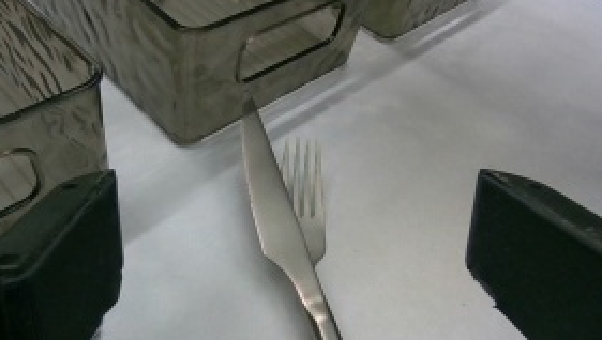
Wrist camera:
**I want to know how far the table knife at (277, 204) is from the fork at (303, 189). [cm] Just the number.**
3.6

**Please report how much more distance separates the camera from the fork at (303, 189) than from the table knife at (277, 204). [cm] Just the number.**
3.3

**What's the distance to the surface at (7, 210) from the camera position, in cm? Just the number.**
17.0

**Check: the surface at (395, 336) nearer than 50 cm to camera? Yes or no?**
yes

